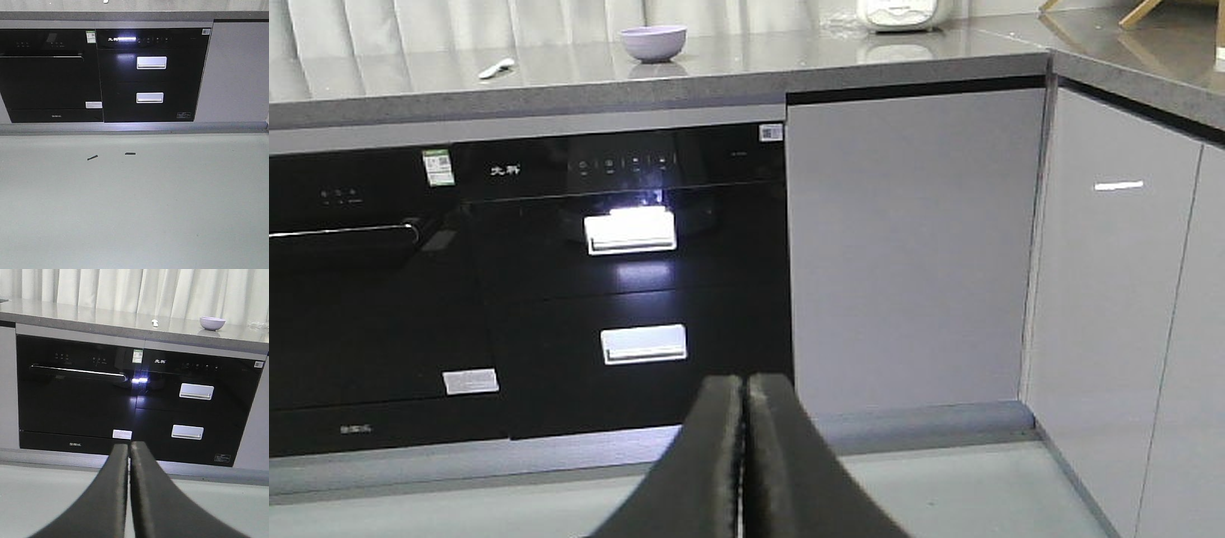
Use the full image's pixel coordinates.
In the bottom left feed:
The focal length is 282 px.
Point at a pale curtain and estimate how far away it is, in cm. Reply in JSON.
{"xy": [122, 286], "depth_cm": 178.8}
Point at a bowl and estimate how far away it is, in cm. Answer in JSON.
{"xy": [213, 322], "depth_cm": 140.4}
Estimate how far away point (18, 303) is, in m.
1.58
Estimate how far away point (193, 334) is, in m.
1.27
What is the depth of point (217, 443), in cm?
151.9
